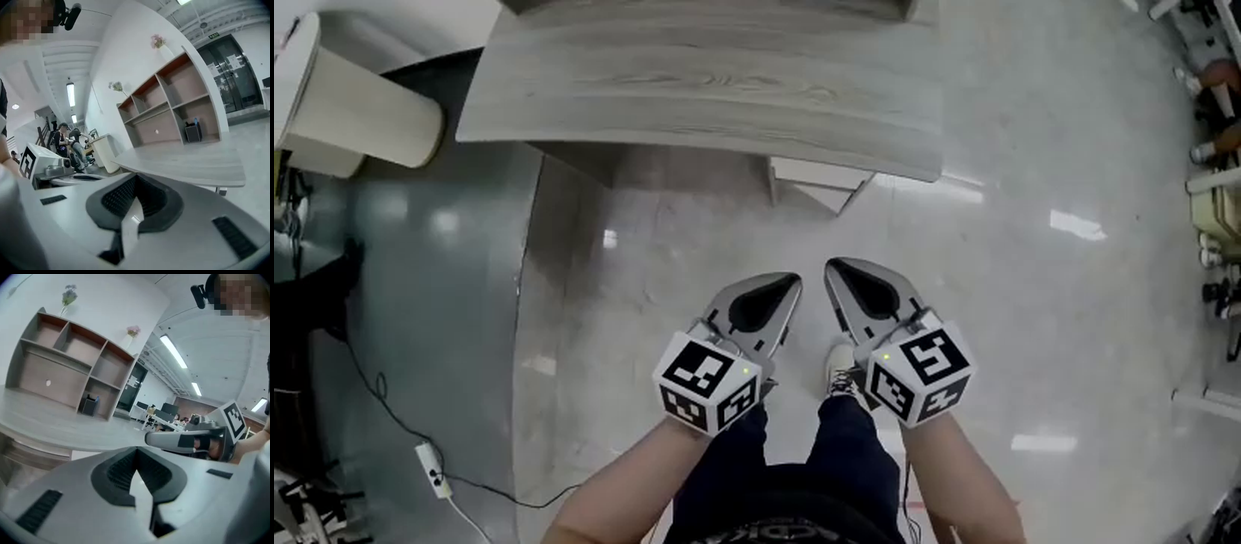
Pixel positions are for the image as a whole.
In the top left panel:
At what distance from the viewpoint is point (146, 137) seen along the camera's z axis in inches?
24.38

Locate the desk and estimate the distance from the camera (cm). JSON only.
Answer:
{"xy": [189, 161], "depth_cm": 21.6}

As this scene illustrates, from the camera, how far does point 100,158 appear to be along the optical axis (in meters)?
0.987

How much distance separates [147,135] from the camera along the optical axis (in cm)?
60.3

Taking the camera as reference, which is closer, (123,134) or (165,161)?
(165,161)

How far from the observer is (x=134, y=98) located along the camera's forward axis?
468mm

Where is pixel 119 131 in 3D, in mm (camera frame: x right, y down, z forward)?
(-185, -42, 973)

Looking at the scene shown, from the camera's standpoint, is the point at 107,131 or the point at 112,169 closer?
the point at 112,169

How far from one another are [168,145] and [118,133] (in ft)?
2.414

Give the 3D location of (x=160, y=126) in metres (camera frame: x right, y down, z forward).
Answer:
(0.160, -0.056, 0.495)

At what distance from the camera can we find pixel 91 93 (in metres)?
1.341

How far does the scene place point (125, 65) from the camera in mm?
518

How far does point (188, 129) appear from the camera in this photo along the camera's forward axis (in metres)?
0.307

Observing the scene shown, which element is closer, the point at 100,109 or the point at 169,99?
the point at 169,99

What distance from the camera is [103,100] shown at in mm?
1041

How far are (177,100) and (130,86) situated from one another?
0.398 metres

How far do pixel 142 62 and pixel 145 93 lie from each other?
217 millimetres

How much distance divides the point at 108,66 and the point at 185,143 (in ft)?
3.257
